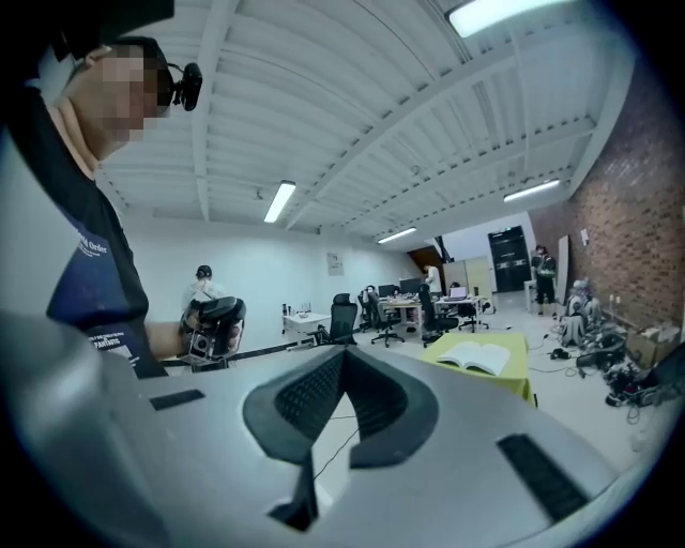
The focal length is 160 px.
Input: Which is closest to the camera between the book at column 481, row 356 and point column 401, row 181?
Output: the book at column 481, row 356
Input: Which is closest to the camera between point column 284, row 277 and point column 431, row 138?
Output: point column 431, row 138
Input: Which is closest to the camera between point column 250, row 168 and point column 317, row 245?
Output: point column 250, row 168
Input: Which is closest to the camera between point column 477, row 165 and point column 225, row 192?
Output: point column 477, row 165
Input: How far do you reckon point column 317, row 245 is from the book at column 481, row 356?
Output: 3.91 metres
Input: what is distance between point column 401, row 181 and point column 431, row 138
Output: 0.99 metres
